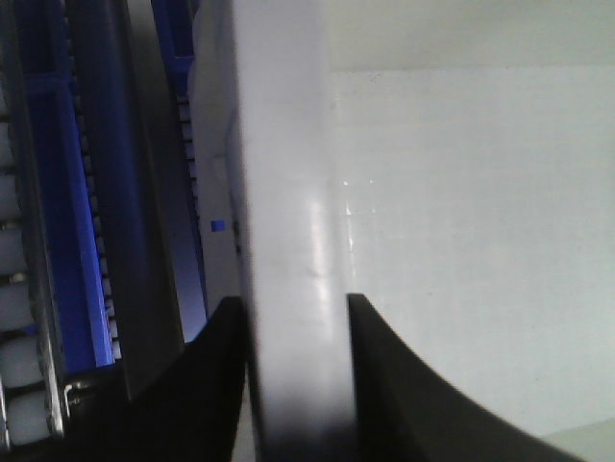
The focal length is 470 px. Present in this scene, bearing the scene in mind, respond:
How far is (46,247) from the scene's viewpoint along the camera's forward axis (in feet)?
0.947

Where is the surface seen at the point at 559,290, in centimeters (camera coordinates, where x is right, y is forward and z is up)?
(18.1, 32.7, -5.5)

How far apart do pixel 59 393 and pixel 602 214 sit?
38.5cm

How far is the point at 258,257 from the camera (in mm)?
91

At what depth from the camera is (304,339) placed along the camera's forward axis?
9.1cm

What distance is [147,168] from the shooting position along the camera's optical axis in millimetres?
327

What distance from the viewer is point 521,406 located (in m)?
0.316

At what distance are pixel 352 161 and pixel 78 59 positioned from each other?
20.4cm

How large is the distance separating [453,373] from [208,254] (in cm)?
17.3

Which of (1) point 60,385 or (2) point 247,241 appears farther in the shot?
(1) point 60,385

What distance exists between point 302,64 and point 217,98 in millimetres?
118

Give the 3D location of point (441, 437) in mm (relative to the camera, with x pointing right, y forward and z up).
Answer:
(19, 64, -30)

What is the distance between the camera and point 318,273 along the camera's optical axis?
0.092 metres

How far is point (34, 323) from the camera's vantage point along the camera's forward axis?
278 millimetres

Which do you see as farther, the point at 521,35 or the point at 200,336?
the point at 521,35

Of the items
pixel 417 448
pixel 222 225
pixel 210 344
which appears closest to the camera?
pixel 417 448

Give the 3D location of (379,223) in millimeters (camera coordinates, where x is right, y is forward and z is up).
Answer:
(55, 312, -9)

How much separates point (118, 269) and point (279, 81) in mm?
258

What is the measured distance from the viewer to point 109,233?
12.65 inches

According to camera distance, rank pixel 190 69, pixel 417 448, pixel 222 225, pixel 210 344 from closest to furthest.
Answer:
pixel 417 448, pixel 210 344, pixel 222 225, pixel 190 69

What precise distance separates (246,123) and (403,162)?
23.5 centimetres

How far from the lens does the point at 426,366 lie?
86 mm

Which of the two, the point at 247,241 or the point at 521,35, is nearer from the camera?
the point at 247,241
